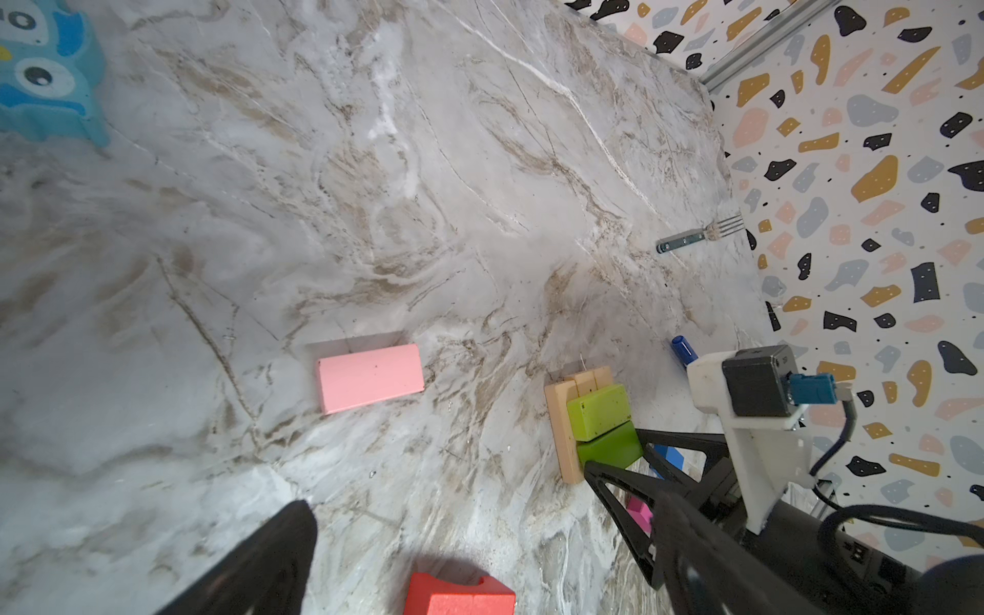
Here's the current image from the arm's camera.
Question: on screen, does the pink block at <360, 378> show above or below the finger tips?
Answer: Above.

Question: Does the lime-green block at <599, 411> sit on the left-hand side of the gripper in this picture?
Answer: Nope.

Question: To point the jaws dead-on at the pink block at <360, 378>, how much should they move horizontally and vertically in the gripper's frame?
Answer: 7.2 centimeters left and 3.1 centimeters down.

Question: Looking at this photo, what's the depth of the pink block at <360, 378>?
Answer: 20.4 centimeters.

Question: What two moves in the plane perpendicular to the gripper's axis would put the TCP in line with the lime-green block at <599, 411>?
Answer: 9.6 centimeters right and 10.1 centimeters down.

